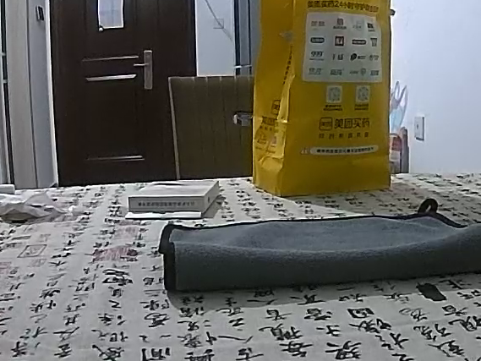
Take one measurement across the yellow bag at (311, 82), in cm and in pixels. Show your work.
Actual size ≈ 19.6 cm
Opposite edges: (254, 83), (388, 82)
Size in the image = √((388 − 254)² + (83 − 82)²) = 134 px
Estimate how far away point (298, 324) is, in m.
0.436
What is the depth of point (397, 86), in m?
2.518
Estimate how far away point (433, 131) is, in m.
2.174
